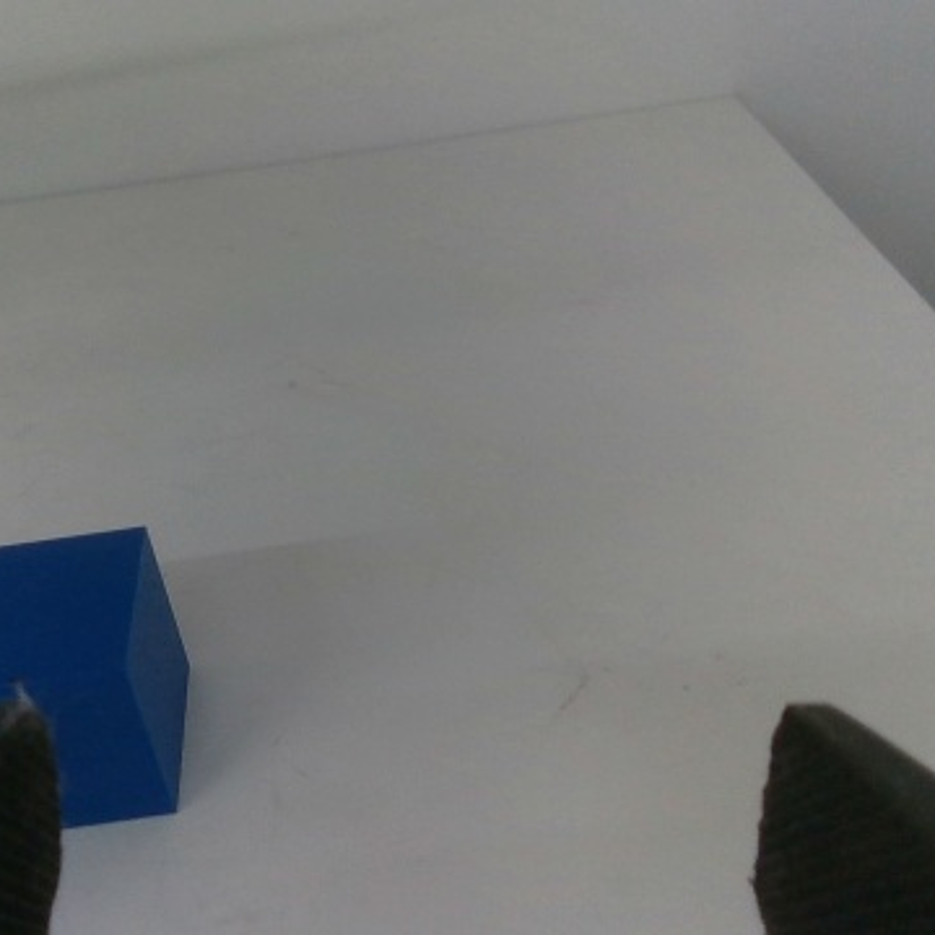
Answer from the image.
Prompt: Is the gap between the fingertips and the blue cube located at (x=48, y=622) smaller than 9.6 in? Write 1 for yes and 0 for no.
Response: 1

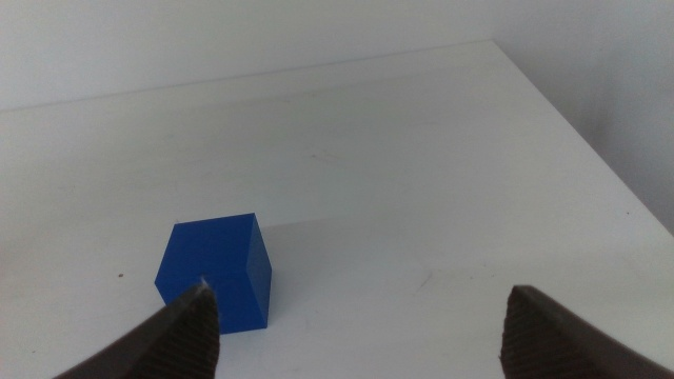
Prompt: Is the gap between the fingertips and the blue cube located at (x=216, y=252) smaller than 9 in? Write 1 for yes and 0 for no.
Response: 1

